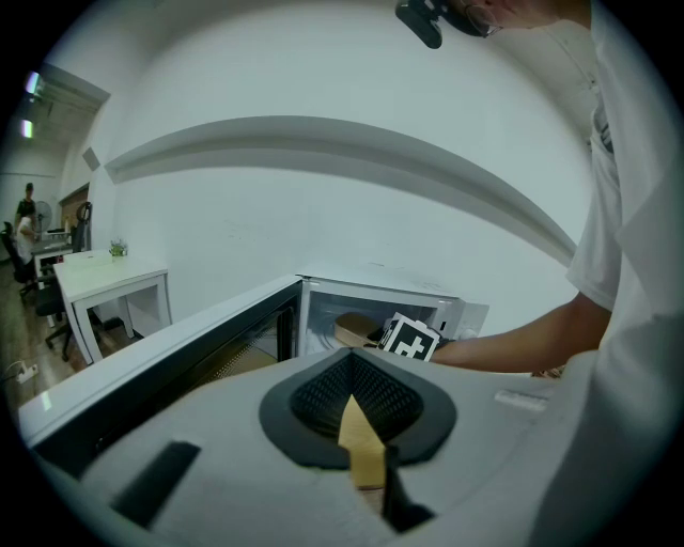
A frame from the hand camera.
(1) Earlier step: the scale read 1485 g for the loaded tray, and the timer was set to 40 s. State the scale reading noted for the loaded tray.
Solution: The scale read 1485 g for the loaded tray.
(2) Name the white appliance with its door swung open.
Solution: It is a microwave oven.
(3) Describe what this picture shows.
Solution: A fisheye view from a gripper shows a person in a white top reaching into an open microwave against a white wall, with desks and people in the background at the left.
(4) Give me the depth of the container near (353, 329). Tell me briefly.
Solution: 430 millimeters.
(5) How far is the surface at (220, 250) away from the container near (353, 329)? Tell me briefly.
Solution: ~722 millimeters
(6) Give me the depth of the surface at (301, 194). Tell me briefly.
Solution: Roughly 633 millimeters from the viewpoint.
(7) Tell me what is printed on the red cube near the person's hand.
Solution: The cube is black and white, not red.
(8) For this image, determine the depth of the surface at (326, 299). Tell me briefly.
Solution: About 606 millimeters from the camera.
